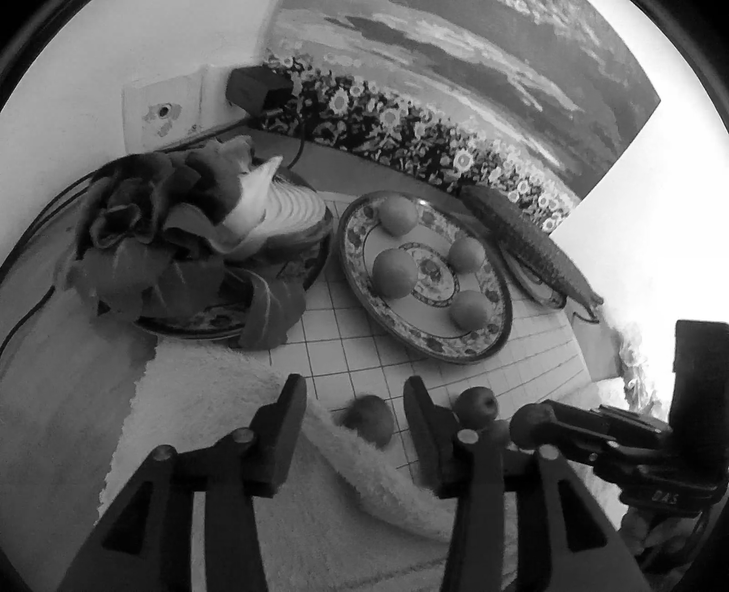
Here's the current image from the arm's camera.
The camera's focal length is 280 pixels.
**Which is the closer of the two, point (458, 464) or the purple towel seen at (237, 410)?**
point (458, 464)

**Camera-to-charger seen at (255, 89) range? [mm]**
202 millimetres

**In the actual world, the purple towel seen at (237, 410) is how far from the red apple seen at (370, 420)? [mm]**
71 millimetres

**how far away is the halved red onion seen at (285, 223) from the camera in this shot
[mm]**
143 millimetres

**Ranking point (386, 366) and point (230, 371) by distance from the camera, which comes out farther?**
point (386, 366)

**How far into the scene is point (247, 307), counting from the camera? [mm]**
155 millimetres

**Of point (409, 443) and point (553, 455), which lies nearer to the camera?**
point (553, 455)

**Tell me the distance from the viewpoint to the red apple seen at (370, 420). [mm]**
142 millimetres

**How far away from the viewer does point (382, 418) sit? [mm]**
145 millimetres

